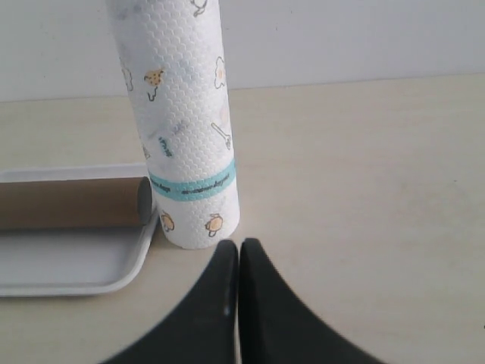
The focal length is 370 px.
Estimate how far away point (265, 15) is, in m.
0.606
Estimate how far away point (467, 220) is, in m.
0.359
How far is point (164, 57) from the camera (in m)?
0.263
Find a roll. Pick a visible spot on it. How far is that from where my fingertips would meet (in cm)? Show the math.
Where the fingertips would meet: pixel (239, 266), depth ≈ 12.0 cm
Roll: pixel (182, 122), depth ≈ 29.2 cm
Ahead = object depth - fingertip depth = 29.2 - 12.0 = 17.2 cm
Right of the fingertips ≈ -4.6 cm
Down from the fingertips ≈ -6.7 cm
Distance = sqrt(ahead^2 + right^2 + down^2) = sqrt(17.2^2 + (-4.6)^2 + (-6.7)^2) = 19.0 cm
